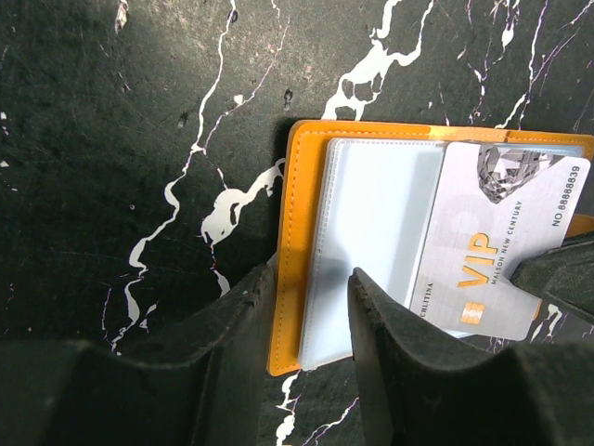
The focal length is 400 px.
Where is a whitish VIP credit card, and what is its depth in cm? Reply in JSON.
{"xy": [509, 190], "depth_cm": 15.6}
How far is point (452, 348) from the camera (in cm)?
7.5
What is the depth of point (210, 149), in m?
0.125
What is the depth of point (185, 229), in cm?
13.1
